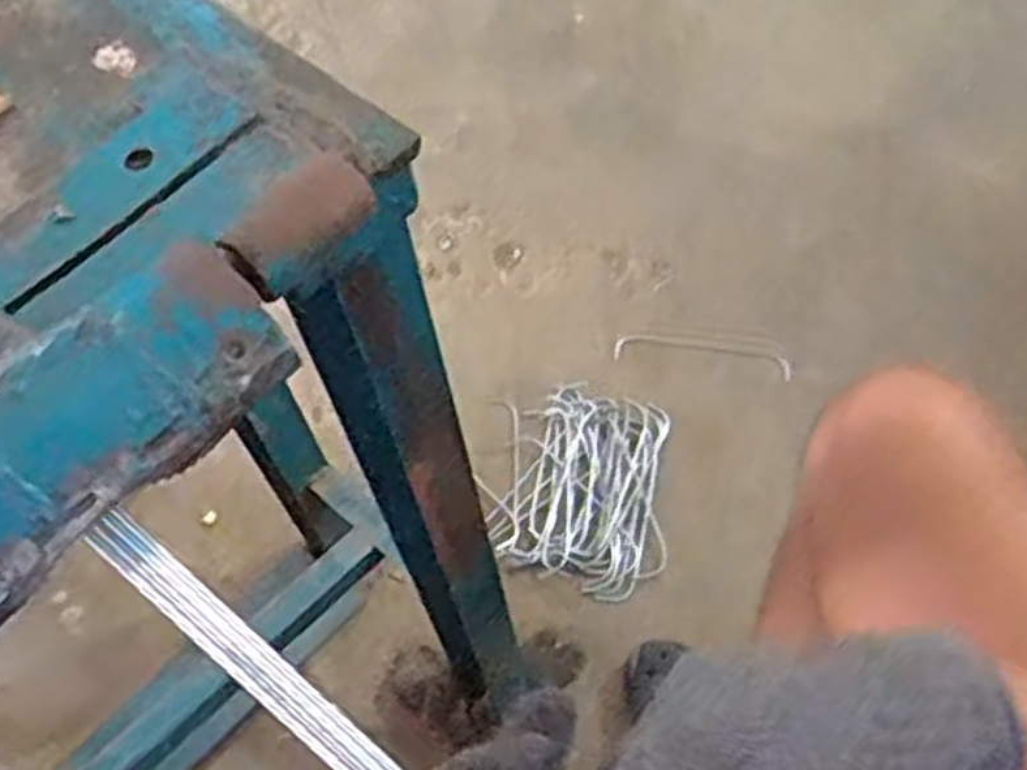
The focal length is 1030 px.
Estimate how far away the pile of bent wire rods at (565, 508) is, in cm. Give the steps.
Endpoints: (581, 386), (583, 594)
Real size ≈ 23.2 cm
Apparent size = √((583 − 581)² + (594 − 386)²) = 208 px
Distance = focal length × real size / apparent size = 1030 × 23.2 / 208 = 114.9 cm
